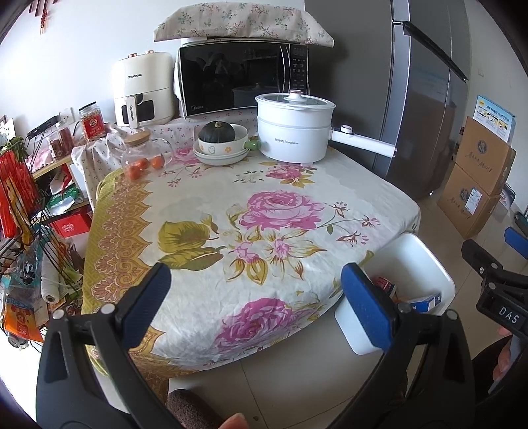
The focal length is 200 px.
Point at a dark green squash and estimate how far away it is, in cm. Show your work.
Location: (216, 132)
Endpoints: (199, 132), (235, 132)
Span in the image = 235 - 199 = 36 px
Actual span: about 10.1 cm
Distance from the camera = focal length * actual span / span in the image = 200 * 10.1 / 36 = 56.1 cm
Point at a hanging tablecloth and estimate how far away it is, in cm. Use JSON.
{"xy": [205, 185], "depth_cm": 49.5}
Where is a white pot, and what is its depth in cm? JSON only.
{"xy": [294, 127], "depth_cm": 48.4}
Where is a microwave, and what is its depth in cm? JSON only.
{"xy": [243, 78], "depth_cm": 57.2}
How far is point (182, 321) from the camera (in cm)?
23.6
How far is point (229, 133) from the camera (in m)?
0.54
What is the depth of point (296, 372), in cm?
39.3
